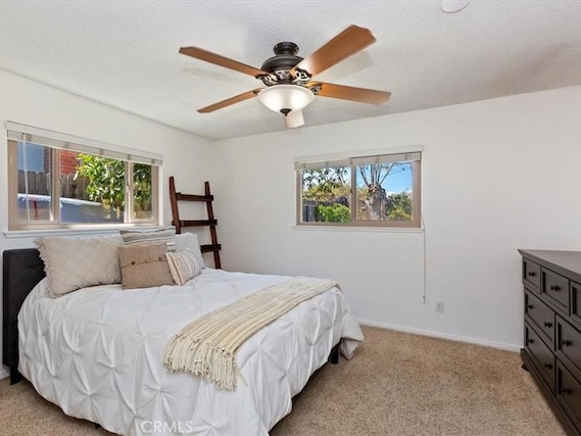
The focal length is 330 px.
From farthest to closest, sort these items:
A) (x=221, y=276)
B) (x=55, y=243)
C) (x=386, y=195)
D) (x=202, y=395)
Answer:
(x=386, y=195) → (x=221, y=276) → (x=55, y=243) → (x=202, y=395)

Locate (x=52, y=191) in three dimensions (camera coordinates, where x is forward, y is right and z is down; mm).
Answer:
(2920, -2128, -237)

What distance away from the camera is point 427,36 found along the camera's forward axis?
2.05 meters

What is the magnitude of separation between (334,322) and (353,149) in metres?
2.03

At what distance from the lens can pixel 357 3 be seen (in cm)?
172

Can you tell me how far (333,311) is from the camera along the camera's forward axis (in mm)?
2514

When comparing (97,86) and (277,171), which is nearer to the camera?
(97,86)

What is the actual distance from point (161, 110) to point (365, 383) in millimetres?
3084

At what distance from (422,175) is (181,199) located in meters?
2.77

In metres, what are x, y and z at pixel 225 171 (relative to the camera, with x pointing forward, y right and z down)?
(4.61, -0.91, -0.65)

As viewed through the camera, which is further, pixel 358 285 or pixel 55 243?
pixel 358 285

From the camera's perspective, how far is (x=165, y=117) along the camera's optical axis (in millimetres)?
3607

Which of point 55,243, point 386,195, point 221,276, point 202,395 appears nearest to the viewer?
point 202,395

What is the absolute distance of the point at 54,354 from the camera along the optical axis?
203 centimetres

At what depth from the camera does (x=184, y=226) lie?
4.03 metres

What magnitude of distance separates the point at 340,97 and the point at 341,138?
1632mm

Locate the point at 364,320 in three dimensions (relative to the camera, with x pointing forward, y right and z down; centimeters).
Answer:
(374, 81, 113)

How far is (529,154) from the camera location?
303cm

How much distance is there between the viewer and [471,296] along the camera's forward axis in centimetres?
326

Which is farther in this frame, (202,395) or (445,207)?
(445,207)

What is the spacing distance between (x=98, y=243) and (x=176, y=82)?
4.70 ft

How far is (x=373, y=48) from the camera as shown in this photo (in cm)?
219

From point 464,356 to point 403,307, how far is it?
736 millimetres
